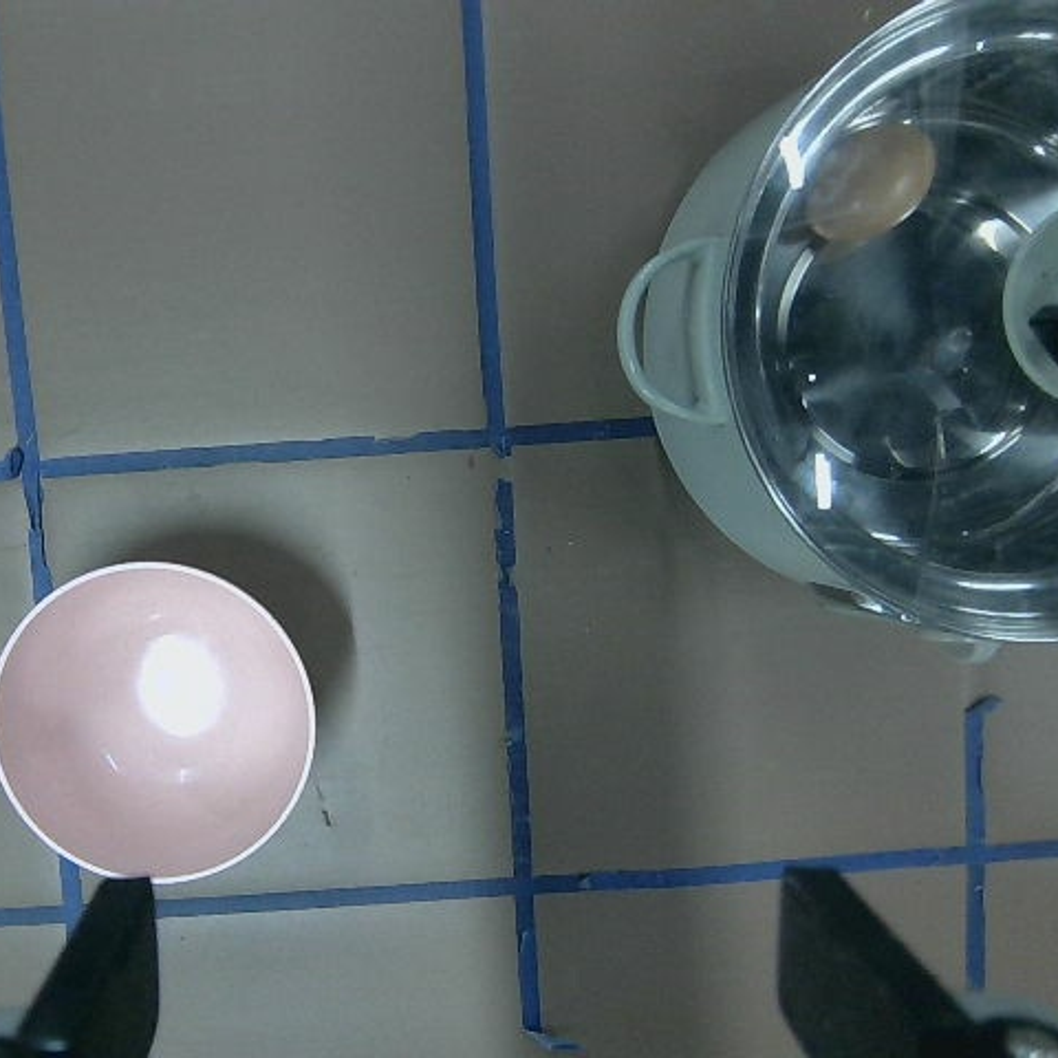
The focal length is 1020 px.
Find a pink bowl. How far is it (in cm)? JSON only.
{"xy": [150, 715], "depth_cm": 52.9}
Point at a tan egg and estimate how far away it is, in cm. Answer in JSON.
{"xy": [871, 177], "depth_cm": 43.1}
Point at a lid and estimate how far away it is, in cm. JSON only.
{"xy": [907, 263], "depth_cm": 46.9}
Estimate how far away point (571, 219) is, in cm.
50.9
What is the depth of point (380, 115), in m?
0.504
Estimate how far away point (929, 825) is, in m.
0.539
